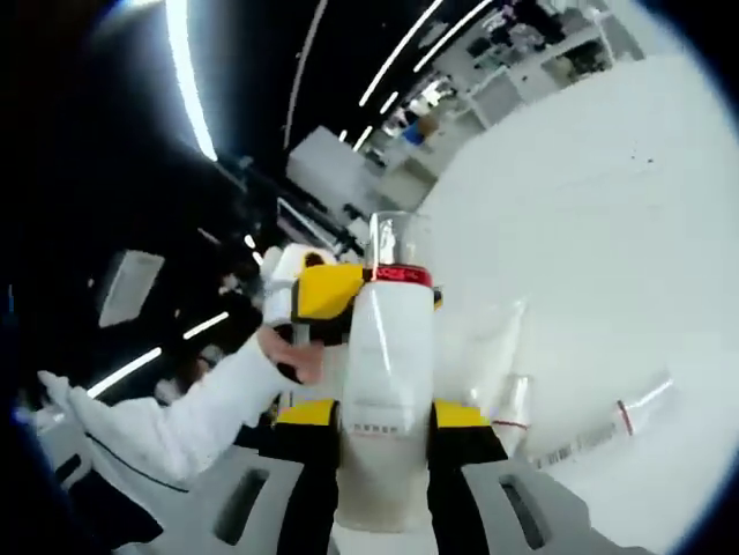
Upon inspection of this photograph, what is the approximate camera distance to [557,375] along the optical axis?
0.166 m

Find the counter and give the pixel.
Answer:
(601, 208)

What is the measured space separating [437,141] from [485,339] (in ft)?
8.946

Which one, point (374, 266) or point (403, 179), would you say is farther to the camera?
point (403, 179)

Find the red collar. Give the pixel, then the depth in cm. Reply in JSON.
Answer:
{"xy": [402, 275], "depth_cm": 11.1}

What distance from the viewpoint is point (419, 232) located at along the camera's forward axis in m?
0.125

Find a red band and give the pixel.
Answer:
(509, 423)

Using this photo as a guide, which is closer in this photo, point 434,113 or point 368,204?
point 434,113

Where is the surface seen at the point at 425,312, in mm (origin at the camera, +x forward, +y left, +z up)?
(105, -18, -11)

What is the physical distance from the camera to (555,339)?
18.8 centimetres

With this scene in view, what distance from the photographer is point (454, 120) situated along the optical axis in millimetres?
2051

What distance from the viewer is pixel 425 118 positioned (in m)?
2.434

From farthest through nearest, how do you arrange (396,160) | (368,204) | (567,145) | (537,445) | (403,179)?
(368,204) > (403,179) > (396,160) > (567,145) > (537,445)

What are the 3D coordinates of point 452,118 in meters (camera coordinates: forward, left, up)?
(2.035, -0.712, 1.776)

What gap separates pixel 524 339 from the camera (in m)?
0.220

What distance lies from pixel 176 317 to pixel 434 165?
4560 mm

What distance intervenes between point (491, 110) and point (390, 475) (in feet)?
5.965

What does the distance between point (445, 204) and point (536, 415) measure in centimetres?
61.0

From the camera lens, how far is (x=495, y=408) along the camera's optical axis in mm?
197

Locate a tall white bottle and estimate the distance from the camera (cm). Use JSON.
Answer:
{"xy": [390, 359], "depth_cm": 9.6}

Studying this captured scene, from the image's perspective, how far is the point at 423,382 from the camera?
0.306 feet

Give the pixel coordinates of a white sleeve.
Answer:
[174, 416]
